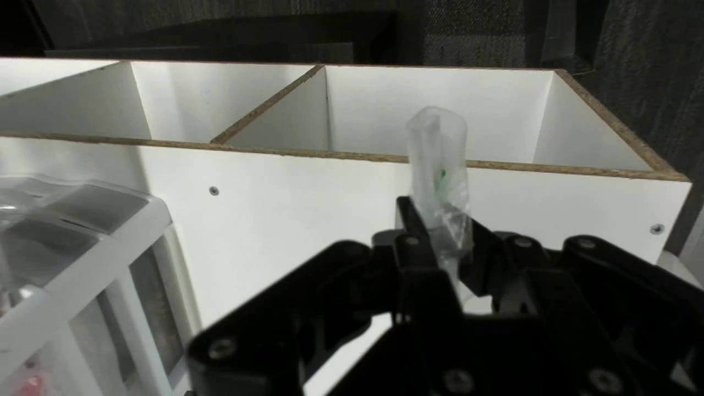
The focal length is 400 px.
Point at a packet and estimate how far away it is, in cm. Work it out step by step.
Location: (438, 154)
Opposite edges: (411, 192), (468, 190)
Size in pixels = sqrt((468 - 411)^2 + (192 - 190)^2) = 57 px
Real size ≈ 2.3 cm
Distance = focal length * real size / size in pixels = 400 * 2.3 / 57 = 16.1 cm
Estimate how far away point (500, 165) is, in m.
0.27
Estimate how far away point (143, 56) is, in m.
0.65
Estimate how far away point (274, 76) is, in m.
0.57
